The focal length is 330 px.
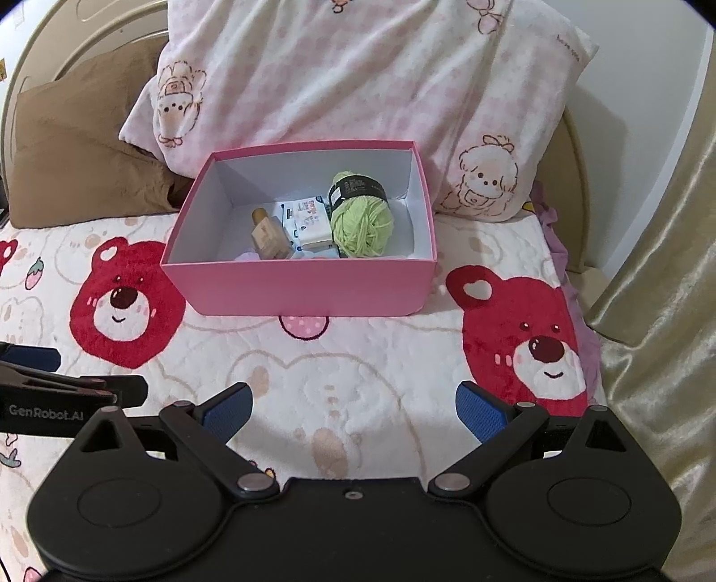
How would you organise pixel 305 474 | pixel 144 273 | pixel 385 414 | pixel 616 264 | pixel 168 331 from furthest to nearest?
pixel 616 264, pixel 144 273, pixel 168 331, pixel 385 414, pixel 305 474

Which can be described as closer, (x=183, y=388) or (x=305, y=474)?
(x=305, y=474)

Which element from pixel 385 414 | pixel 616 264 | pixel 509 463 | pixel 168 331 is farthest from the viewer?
pixel 616 264

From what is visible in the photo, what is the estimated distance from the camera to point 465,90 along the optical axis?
0.345 metres

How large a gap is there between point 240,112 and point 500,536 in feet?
1.671

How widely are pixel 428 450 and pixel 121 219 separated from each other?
0.610m

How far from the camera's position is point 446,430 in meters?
0.310

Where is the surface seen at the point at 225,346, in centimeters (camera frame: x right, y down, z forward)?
(-14.6, 4.1, 36.7)

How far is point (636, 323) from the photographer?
0.488 meters

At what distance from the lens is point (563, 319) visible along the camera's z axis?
0.371m

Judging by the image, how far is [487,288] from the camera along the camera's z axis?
40.0 centimetres

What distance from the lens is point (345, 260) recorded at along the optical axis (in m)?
0.297

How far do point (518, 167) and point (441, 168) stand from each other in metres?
0.116

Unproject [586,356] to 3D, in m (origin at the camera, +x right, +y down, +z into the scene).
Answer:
(0.301, 0.058, 0.346)

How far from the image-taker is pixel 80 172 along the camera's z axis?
43.6 cm

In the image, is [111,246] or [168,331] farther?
[111,246]

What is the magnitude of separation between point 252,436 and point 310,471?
0.225 feet

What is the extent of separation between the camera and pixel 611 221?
0.639 metres

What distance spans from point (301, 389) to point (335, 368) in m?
0.043

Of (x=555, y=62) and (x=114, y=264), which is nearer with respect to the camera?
(x=555, y=62)

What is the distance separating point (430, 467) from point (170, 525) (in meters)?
0.293

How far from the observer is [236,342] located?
370 millimetres

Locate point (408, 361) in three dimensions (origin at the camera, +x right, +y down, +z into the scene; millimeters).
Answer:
(62, 55, 354)
